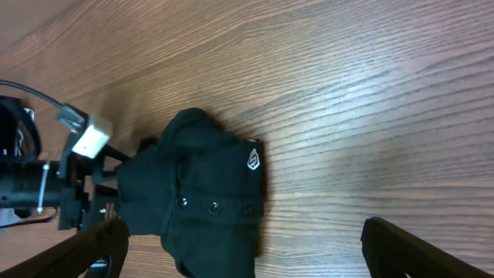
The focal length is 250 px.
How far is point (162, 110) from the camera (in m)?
0.386
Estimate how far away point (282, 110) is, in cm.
30.6
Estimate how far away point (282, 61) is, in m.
0.303
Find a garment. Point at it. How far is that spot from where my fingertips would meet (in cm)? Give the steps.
Where the fingertips would meet: at (244, 230), depth ≈ 9.5 cm
Garment: at (189, 181), depth ≈ 28.0 cm
Ahead = object depth - fingertip depth = 28.0 - 9.5 = 18.5 cm
Right of the fingertips ≈ -6.2 cm
Down from the fingertips ≈ 1.3 cm
Distance = √(ahead² + right² + down²) = √(18.5² + (-6.2)² + 1.3²) = 19.6 cm
